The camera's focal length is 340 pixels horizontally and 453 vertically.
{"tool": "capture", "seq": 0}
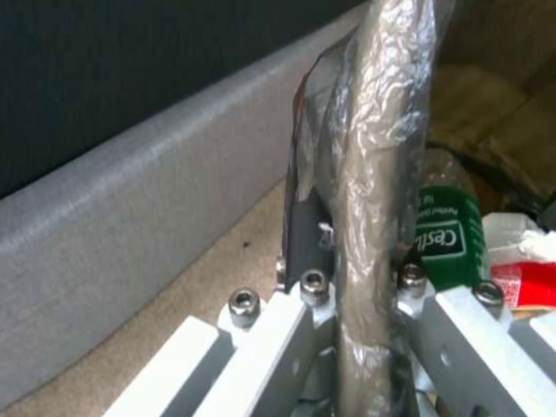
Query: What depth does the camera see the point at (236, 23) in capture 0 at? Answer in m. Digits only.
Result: 0.369
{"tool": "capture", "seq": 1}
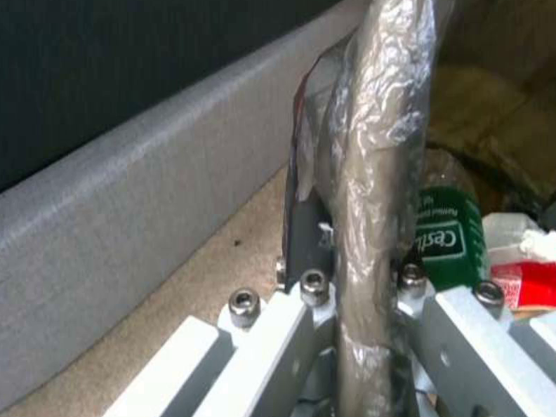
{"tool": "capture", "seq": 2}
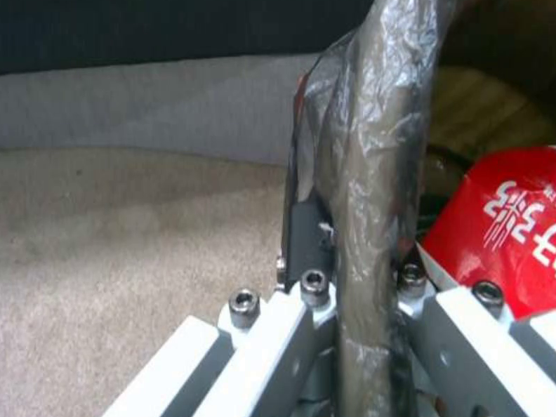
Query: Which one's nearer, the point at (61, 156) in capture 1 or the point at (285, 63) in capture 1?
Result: point at (61, 156) in capture 1
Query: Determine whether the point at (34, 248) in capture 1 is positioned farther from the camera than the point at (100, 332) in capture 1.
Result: No
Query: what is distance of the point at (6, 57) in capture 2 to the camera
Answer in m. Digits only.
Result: 0.425
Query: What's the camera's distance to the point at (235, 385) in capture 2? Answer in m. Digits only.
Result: 0.069
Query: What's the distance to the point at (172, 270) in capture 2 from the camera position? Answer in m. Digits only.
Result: 0.444
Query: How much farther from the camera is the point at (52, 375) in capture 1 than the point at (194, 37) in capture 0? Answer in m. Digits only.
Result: 0.087
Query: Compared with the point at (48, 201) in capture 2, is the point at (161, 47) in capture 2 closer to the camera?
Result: Yes
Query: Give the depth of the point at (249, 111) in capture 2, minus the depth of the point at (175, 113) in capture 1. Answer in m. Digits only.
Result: 0.143
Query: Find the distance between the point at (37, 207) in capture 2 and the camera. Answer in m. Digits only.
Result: 0.518
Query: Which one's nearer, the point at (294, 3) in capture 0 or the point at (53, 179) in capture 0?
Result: point at (53, 179) in capture 0
